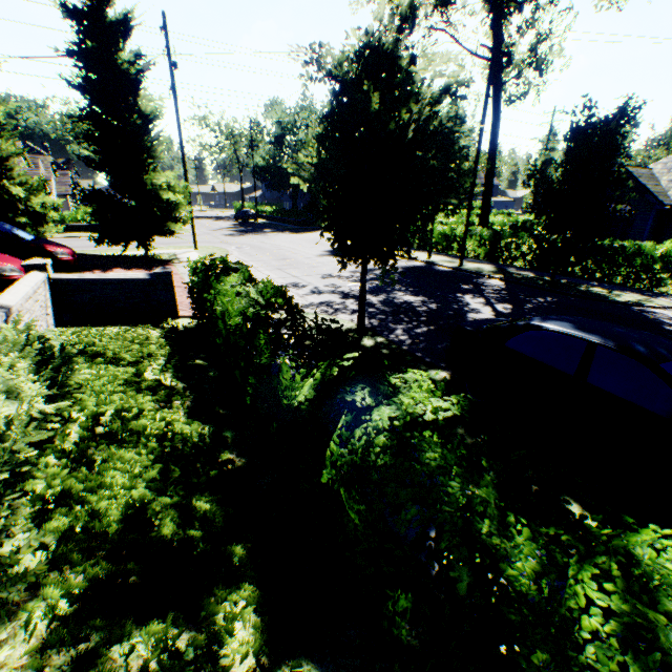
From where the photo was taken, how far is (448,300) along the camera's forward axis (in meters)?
11.8

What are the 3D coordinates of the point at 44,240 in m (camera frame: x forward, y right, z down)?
(11.81, -10.24, -3.34)

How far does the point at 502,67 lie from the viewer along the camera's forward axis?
2012 centimetres

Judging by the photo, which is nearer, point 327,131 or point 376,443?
point 376,443

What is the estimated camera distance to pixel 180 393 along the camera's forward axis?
15.9 feet

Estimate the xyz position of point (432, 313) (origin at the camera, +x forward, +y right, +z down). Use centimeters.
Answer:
(1048, 300, -70)

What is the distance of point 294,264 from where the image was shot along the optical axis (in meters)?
17.8

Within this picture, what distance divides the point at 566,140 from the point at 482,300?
649 centimetres

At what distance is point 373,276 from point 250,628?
46.1 ft

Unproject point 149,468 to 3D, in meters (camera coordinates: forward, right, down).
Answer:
(3.27, -1.81, 1.29)

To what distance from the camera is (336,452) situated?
7.78ft

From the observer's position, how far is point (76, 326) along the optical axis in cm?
771

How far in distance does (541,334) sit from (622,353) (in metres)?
0.94

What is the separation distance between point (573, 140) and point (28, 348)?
52.9ft

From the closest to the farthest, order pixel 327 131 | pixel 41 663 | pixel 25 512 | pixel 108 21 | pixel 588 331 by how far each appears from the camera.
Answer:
1. pixel 41 663
2. pixel 25 512
3. pixel 588 331
4. pixel 327 131
5. pixel 108 21

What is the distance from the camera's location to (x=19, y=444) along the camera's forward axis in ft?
9.16

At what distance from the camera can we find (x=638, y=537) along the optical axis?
157 centimetres

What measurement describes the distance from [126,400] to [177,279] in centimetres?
1095

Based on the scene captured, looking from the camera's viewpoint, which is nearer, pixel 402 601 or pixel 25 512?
pixel 402 601

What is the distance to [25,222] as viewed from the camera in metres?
15.4

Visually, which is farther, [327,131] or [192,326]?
[192,326]

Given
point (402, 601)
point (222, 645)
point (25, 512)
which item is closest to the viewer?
point (222, 645)

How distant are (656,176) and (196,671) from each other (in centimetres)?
3055
